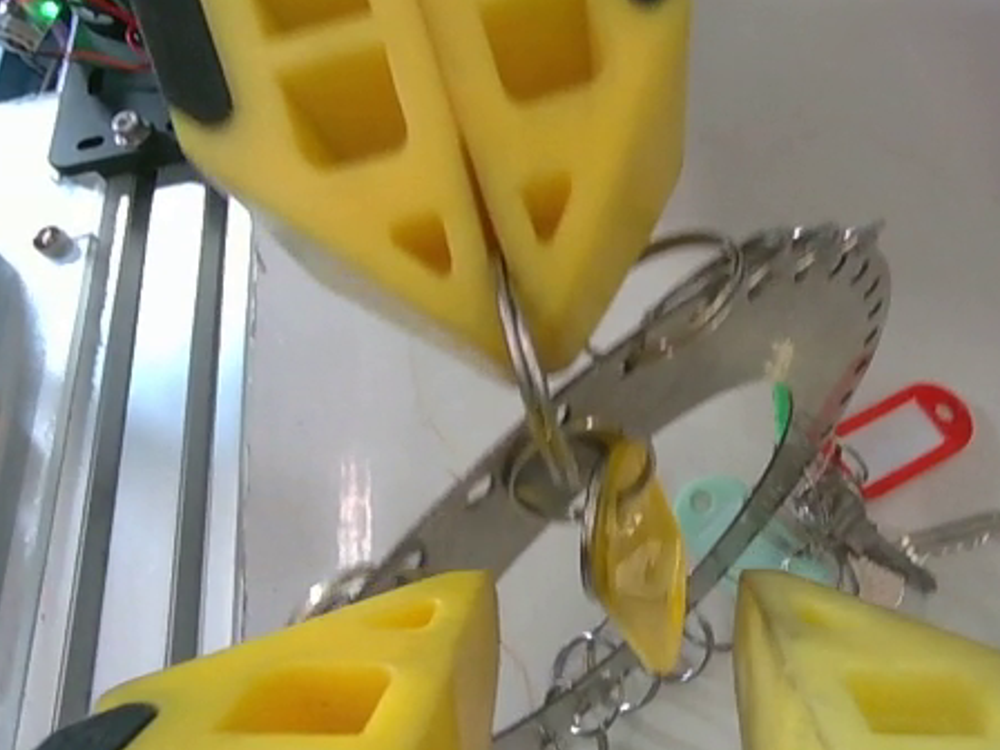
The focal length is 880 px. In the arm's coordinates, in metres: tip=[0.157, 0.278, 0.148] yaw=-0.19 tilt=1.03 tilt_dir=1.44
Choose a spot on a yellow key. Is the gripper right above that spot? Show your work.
Yellow key: pixel (637, 541)
Spot straight below the gripper: (621, 624)
Offset right in the picture ≈ 0.003 m
Offset up in the picture ≈ 0.008 m
Picture right, in the arm's axes = (cos(yaw), sin(yaw)) = (cos(-0.19), sin(-0.19)) = (0.982, -0.189)
Picture up, in the arm's axes = (-sin(yaw), cos(yaw)) = (0.189, 0.982)
Move = offset right × picture right + offset up × picture up = 0.003 × (0.982, -0.189) + 0.008 × (0.189, 0.982) = (0.004, 0.007) m
Target = tip + move = (0.157, 0.278) + (0.004, 0.007) = (0.161, 0.285) m
Length of the move = √(0.004² + 0.007²) = 0.008 m
Lined up (within 0.02 m)? 0.008 < 0.02, so yes
